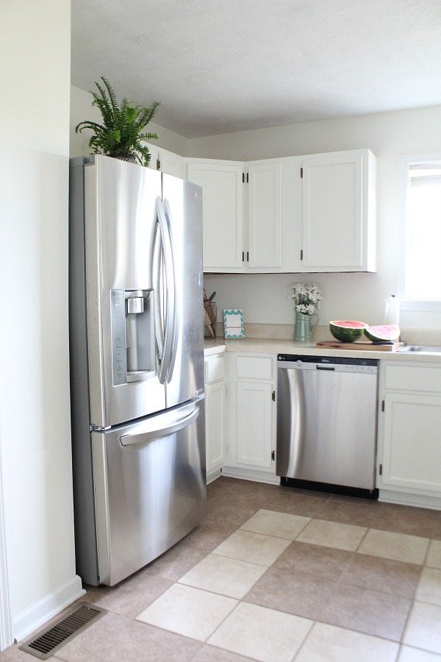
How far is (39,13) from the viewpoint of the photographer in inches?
81.5

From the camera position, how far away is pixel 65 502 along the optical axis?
226 cm

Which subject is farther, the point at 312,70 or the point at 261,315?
the point at 261,315

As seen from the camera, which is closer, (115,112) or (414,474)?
(115,112)

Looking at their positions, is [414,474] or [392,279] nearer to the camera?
[414,474]

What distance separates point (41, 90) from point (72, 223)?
0.49 meters

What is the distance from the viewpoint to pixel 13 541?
2.03m

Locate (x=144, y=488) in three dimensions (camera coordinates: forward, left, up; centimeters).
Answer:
(246, 33, -68)

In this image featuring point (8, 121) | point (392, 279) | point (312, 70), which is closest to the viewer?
point (8, 121)

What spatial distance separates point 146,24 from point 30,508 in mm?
2125

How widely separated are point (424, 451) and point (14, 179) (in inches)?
100

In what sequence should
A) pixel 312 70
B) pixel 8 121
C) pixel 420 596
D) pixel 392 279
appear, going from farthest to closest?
pixel 392 279 > pixel 312 70 > pixel 420 596 > pixel 8 121

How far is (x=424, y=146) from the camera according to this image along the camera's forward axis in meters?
3.74

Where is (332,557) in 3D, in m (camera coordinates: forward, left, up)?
(2.68, -0.53, -1.07)

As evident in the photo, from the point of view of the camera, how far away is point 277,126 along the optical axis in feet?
13.7

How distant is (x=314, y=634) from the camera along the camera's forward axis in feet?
6.80

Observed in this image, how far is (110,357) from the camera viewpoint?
2248 mm

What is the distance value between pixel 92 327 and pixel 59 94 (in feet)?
2.97

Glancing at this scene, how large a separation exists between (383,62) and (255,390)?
6.62ft

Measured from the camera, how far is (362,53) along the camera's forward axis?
9.46 ft

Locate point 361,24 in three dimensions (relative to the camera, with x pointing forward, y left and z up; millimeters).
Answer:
(2574, -638, 1388)

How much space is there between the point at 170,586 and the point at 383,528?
1.22 meters

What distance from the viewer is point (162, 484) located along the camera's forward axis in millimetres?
2578
